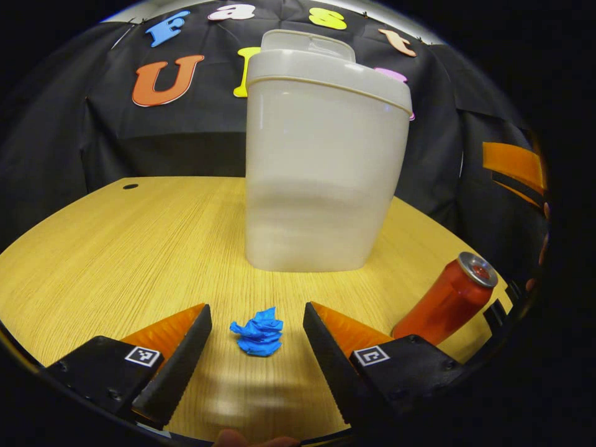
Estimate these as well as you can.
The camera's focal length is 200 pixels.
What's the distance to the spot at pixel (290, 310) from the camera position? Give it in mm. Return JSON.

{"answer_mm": 192}

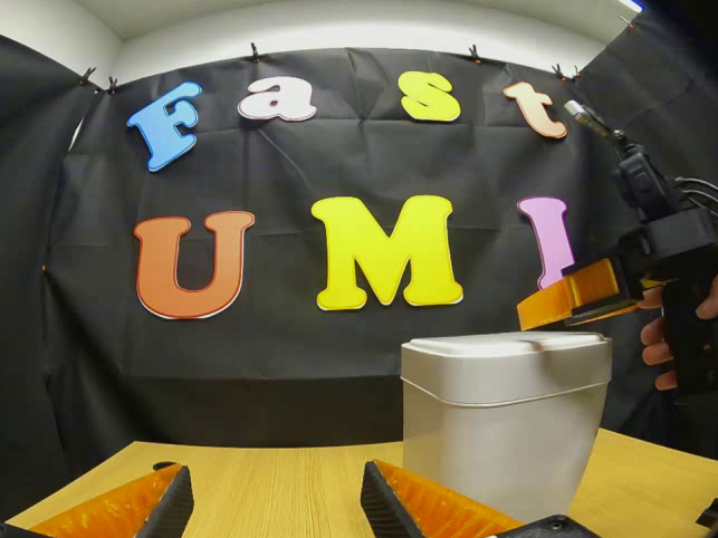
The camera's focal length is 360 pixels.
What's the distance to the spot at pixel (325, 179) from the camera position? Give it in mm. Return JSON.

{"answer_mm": 865}

